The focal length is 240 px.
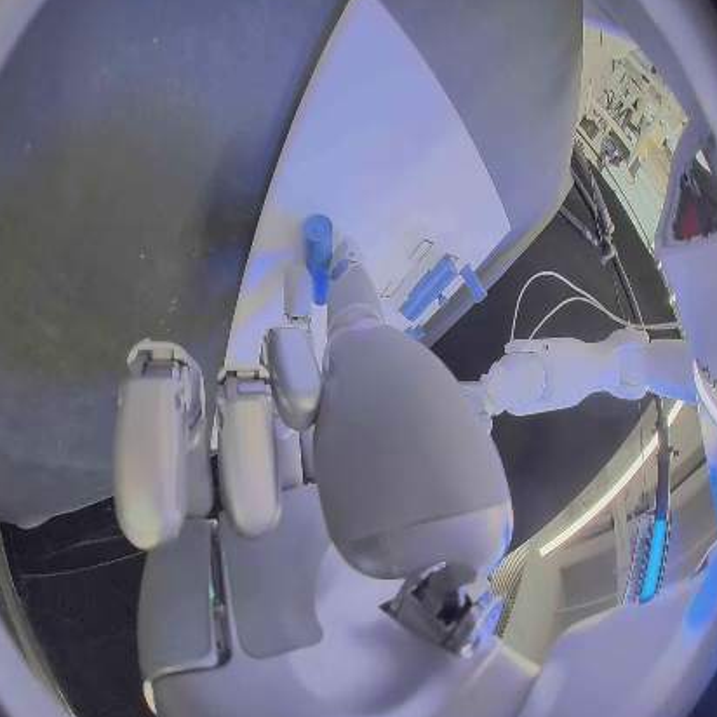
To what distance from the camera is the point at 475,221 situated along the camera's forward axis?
22.5 centimetres

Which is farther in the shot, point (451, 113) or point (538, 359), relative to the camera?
point (538, 359)

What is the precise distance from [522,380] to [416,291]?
29.6 centimetres

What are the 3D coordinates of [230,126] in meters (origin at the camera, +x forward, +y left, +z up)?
(0.055, 0.041, 0.061)

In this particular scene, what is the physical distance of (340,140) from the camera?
0.269 feet

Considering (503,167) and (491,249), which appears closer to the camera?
(503,167)

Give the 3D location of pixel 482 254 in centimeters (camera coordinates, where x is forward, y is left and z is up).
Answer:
(33.1, -19.9, 12.8)

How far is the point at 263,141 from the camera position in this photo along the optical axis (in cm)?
6.7

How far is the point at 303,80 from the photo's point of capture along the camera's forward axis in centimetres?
5.7

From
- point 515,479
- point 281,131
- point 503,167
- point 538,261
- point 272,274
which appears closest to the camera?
point 281,131

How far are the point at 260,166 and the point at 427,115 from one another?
8.6 cm

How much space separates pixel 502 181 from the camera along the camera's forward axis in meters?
0.193

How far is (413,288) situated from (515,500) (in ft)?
3.366

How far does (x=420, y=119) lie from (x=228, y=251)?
109 millimetres

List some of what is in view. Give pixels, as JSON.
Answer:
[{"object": "small blue cylinder", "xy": [317, 251]}]

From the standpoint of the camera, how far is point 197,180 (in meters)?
0.062

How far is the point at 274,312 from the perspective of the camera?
14.8 centimetres

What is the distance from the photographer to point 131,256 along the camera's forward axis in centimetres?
6.1
